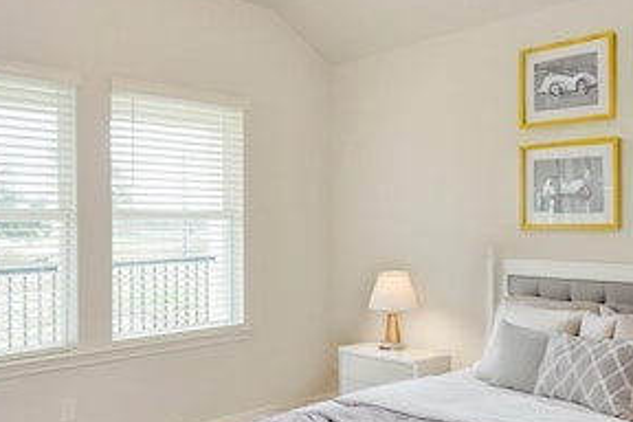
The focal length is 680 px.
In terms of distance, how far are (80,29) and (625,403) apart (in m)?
3.16

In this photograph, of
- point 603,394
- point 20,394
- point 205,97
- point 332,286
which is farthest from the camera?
point 332,286

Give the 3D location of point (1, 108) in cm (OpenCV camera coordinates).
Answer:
(-156, -51, 336)

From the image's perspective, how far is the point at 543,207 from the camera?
3632mm

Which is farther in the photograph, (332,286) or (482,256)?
(332,286)

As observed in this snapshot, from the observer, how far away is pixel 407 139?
436 centimetres

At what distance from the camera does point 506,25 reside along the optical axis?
379cm

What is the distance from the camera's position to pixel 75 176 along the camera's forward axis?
3.61 metres

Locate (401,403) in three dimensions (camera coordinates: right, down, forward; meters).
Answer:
(0.35, 0.79, 2.80)

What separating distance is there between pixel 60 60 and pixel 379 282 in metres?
2.24

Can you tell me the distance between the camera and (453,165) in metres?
4.09

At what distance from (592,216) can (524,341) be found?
0.82 m

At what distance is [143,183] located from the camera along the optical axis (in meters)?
3.92

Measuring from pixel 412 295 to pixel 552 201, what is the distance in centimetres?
105

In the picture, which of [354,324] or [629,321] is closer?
[629,321]

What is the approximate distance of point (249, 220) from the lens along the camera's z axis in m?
4.40

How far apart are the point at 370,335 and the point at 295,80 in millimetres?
1828

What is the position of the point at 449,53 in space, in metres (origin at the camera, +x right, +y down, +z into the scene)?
(0.81, -0.96, 4.09)

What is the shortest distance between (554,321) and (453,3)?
6.07 ft

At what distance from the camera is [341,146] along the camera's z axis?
481 cm

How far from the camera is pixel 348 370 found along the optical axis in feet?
13.9

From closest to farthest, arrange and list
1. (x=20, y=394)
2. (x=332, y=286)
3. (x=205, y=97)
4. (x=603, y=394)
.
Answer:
(x=603, y=394), (x=20, y=394), (x=205, y=97), (x=332, y=286)

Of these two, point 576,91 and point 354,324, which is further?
point 354,324
